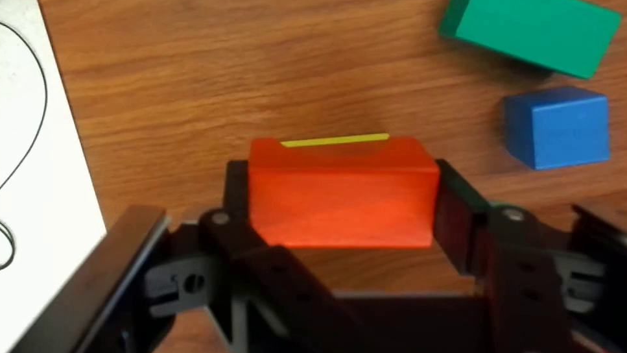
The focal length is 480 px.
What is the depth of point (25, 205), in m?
1.124
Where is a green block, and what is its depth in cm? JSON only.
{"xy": [541, 26], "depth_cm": 19.6}
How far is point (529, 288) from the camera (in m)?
0.087
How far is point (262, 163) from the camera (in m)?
0.157
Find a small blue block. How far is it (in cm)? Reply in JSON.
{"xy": [556, 117], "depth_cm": 20.4}
